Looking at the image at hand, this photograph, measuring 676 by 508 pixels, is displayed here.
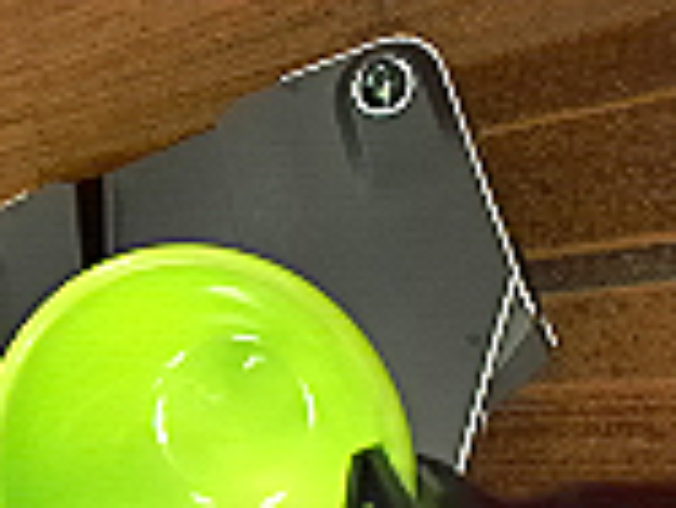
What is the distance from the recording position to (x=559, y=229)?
638 millimetres

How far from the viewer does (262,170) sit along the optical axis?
46.4 centimetres

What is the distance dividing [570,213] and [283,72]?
1.517 ft

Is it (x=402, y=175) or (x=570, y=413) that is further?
(x=570, y=413)

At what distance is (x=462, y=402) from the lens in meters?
0.367

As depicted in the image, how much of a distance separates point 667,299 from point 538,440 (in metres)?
0.234

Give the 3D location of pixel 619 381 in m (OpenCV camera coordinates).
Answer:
(0.344, 0.156, 0.613)

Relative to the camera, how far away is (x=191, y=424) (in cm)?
16.0

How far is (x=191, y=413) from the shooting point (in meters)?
0.162

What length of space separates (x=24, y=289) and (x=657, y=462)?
0.774 meters

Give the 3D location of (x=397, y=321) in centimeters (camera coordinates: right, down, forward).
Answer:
(4.8, 5.5, 39.9)

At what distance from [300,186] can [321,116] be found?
0.068 meters

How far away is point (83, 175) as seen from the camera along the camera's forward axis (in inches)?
33.86

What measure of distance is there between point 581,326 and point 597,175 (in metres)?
0.193

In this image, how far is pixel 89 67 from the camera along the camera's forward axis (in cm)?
87.4

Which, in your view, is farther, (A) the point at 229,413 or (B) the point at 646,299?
(B) the point at 646,299

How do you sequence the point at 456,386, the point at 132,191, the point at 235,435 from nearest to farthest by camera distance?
the point at 235,435 → the point at 456,386 → the point at 132,191

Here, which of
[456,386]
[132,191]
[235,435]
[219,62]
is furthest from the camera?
[219,62]

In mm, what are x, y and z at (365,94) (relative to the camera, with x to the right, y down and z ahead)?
(23, -141, 431)

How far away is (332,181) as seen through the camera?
0.439m

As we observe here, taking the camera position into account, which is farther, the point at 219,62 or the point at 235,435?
the point at 219,62

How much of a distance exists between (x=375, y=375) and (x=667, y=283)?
1.945 ft

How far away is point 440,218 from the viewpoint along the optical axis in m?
0.402
